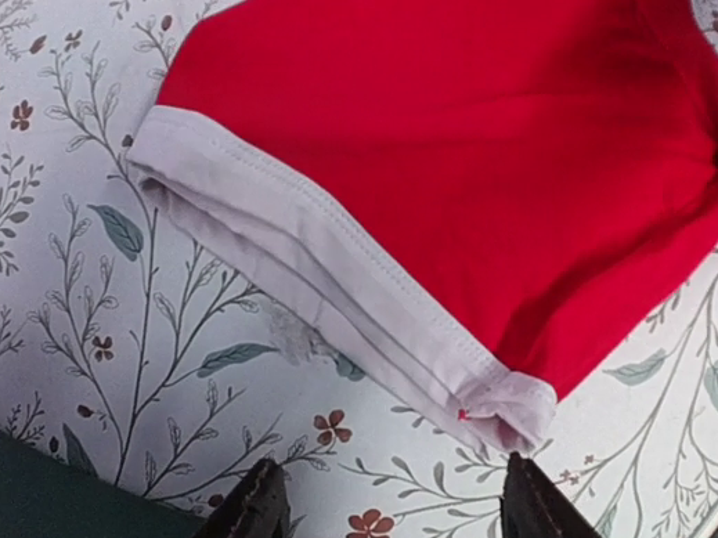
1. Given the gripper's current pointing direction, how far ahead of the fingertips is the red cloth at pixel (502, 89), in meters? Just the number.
0.115
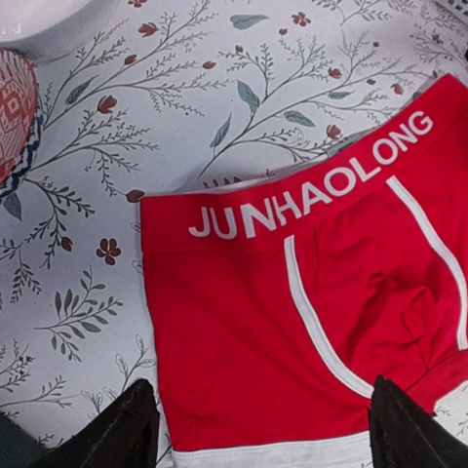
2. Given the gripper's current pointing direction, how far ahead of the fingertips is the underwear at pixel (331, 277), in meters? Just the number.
0.112
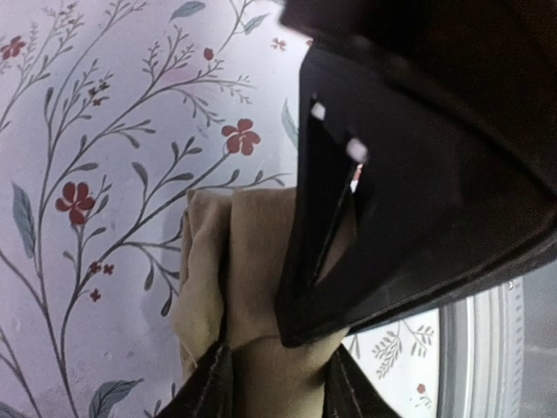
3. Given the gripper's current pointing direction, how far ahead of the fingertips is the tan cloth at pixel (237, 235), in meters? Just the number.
0.019
